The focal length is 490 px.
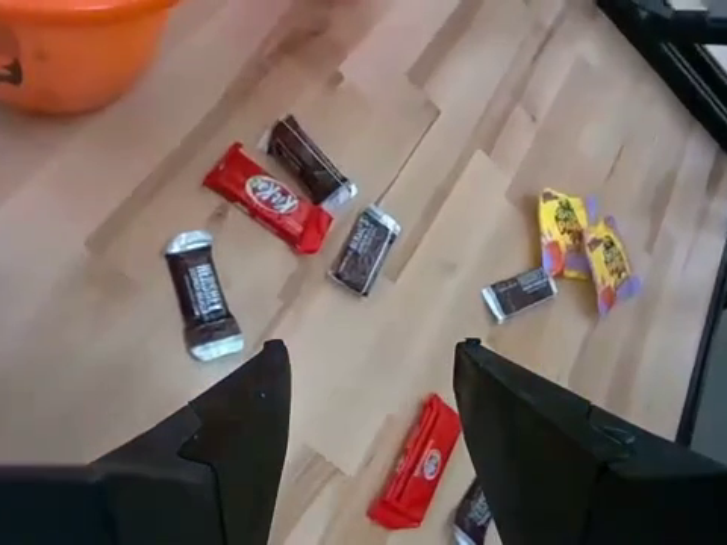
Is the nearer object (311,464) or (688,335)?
(311,464)

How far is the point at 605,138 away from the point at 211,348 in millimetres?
449

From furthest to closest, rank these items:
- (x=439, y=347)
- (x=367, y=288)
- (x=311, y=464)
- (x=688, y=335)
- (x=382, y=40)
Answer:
(x=688, y=335), (x=382, y=40), (x=439, y=347), (x=367, y=288), (x=311, y=464)

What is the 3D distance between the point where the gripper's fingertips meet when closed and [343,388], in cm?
22.5

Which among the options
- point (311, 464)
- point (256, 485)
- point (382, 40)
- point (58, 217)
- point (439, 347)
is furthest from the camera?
point (382, 40)

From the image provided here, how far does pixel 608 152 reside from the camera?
0.517m

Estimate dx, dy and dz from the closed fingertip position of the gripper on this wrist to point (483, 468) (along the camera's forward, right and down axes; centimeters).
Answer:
(-1.7, 2.0, 1.7)

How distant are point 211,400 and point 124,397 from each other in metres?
0.224

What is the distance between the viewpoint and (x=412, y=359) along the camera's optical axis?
1.169ft

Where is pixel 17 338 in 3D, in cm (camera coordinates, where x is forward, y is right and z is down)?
(24.5, -18.3, 3.5)

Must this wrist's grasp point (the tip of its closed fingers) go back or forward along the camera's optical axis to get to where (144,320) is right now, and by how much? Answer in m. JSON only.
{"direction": "forward", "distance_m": 0.167}

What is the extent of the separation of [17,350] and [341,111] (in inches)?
10.42

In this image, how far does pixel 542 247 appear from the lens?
43.0cm

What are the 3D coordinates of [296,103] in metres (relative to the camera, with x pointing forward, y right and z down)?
(0.354, -0.049, -0.122)

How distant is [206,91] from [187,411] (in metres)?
0.300

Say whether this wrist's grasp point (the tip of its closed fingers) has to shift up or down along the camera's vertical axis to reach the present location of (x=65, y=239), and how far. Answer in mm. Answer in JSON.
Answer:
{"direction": "up", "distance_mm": 39}

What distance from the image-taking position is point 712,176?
23.79 inches

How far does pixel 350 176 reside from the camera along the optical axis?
36.3 centimetres

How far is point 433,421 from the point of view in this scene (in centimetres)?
34.7

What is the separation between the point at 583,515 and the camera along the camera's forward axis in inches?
2.50

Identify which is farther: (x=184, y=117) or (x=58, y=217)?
(x=184, y=117)

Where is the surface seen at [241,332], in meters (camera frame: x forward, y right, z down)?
(0.299, -0.076, 0.037)

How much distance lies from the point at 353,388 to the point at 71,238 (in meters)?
0.197

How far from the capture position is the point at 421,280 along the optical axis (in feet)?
1.227

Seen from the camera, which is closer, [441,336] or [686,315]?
[441,336]

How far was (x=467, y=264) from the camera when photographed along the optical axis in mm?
398

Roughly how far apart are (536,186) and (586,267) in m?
0.084
